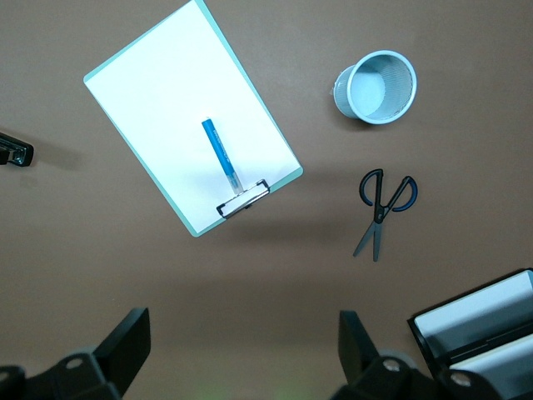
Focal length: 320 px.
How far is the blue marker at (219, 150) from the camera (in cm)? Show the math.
Physical span ≈ 12.9 cm
Edges: (205, 120), (239, 193)
Apparent span = √((239 − 205)² + (193 − 120)²) = 81 px
Depth = focal length × physical span / apparent span = 320 × 12.9 / 81 = 51.0 cm
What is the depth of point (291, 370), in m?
0.631
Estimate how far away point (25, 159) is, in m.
0.518
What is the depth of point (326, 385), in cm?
63.9
